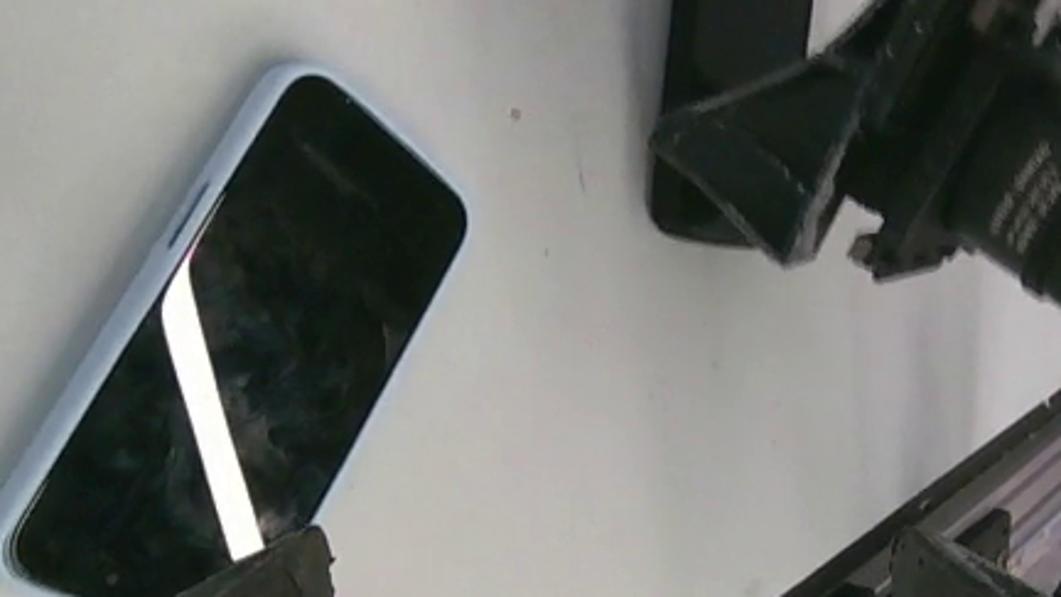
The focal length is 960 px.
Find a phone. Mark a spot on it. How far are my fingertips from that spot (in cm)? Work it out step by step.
Where the fingertips would meet: pixel (605, 551), depth ≈ 14.9 cm
Phone: pixel (202, 431), depth ≈ 24.5 cm
Ahead = object depth − fingertip depth = 24.5 − 14.9 = 9.6 cm
Right of the fingertips ≈ -10.4 cm
Down from the fingertips ≈ -1.9 cm
Straight-line distance = √(ahead² + right² + down²) = √(9.6² + (-10.4)² + (-1.9)²) = 14.3 cm
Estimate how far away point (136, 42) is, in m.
0.223
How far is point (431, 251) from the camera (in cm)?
28.3
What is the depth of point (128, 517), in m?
0.236
